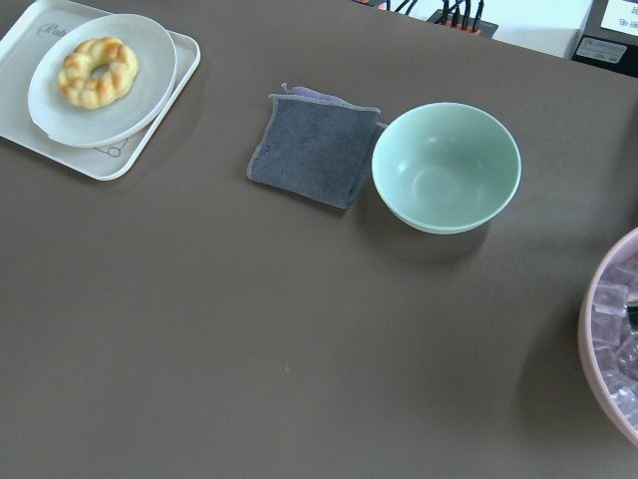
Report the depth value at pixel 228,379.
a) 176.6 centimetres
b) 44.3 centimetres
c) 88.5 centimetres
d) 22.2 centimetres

b

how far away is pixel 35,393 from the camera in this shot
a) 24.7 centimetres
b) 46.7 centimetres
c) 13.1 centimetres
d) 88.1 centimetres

b

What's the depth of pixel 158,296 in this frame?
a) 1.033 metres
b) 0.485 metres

b

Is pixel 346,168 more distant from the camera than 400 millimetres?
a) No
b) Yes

b

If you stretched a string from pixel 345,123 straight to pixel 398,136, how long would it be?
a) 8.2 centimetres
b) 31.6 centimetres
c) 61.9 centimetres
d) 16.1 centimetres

a

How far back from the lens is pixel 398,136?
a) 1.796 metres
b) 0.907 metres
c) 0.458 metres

c

